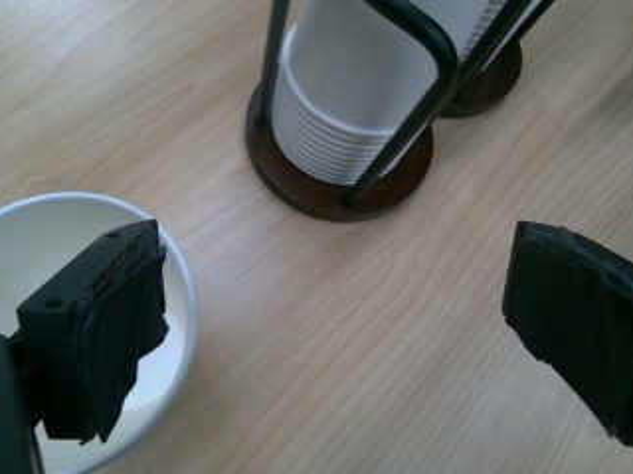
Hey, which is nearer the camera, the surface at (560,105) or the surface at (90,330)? surface at (90,330)
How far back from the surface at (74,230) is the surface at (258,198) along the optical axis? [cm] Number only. 9.7
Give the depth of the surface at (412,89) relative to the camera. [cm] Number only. 16.8
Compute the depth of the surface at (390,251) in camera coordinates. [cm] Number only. 23.4
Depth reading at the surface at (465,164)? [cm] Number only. 26.3
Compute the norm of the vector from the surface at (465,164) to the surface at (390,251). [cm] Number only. 7.7
